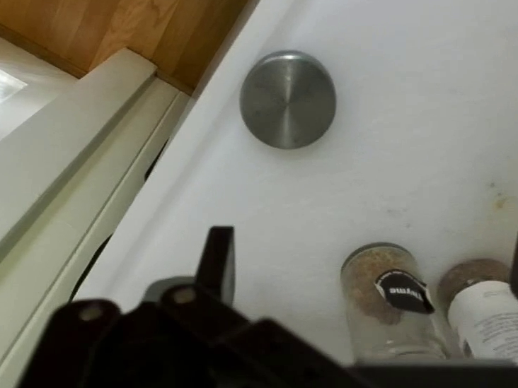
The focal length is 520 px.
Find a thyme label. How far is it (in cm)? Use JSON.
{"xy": [407, 290], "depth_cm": 23.9}
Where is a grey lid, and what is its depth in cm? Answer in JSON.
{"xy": [287, 100], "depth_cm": 23.2}
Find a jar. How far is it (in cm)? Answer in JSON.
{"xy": [379, 324], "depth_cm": 21.2}
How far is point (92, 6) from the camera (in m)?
1.134
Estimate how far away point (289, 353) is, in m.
0.089
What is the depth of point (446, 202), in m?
0.270
